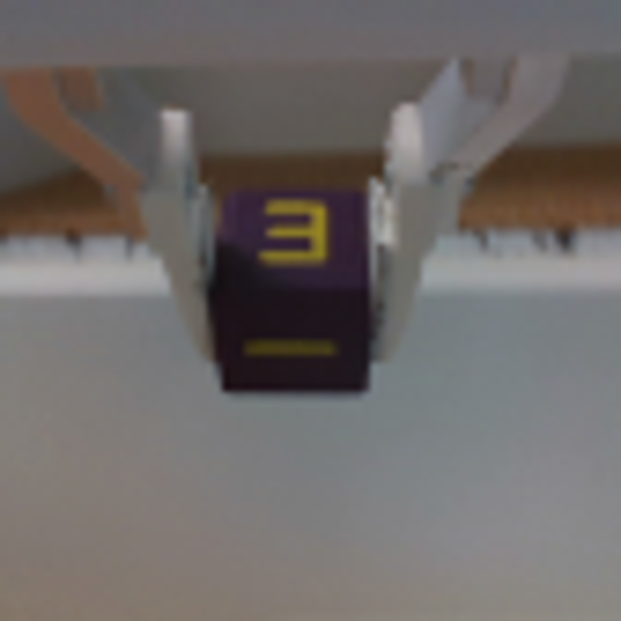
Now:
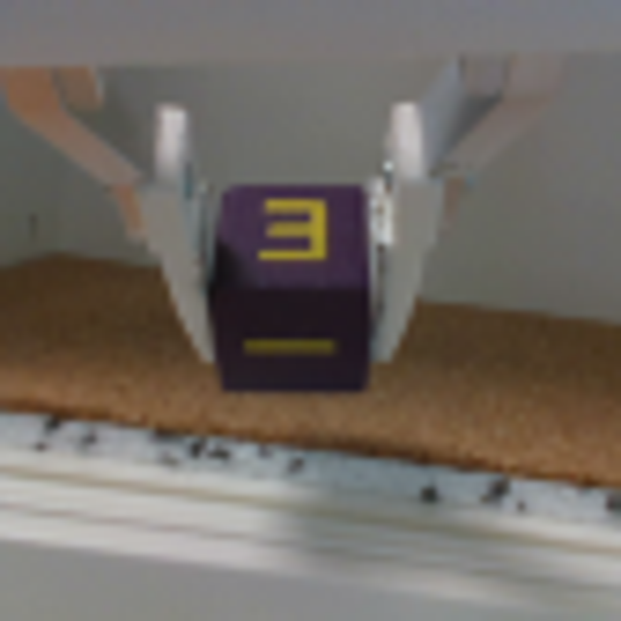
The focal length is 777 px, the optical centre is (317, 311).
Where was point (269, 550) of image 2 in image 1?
hidden
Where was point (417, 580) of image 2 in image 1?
hidden
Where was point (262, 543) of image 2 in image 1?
hidden
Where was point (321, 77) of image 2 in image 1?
out of view
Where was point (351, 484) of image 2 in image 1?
hidden
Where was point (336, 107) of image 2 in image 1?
out of view
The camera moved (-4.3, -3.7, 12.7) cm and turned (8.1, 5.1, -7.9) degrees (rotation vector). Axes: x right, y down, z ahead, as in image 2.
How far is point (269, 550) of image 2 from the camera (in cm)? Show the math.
In image 1: hidden, so can't triangulate
Depth by eye ≈ 17.5 cm
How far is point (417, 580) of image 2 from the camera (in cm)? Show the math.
In image 1: hidden, so can't triangulate
Depth by eye ≈ 17.0 cm
